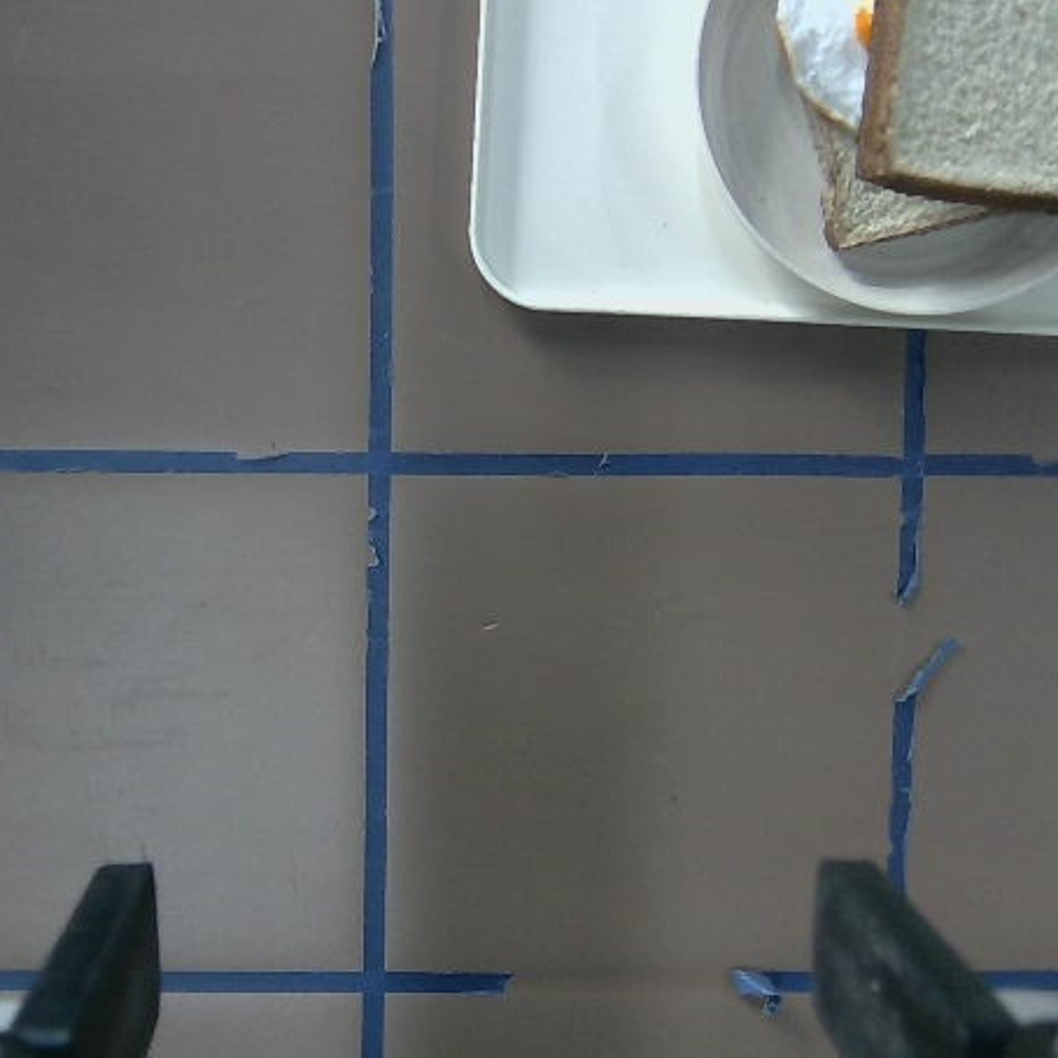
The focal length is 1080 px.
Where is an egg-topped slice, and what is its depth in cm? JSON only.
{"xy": [823, 15], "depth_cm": 45.1}
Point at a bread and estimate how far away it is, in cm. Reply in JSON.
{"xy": [984, 96], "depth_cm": 43.2}
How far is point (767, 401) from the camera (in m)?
0.48
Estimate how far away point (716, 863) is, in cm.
49.5
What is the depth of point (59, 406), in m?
0.48
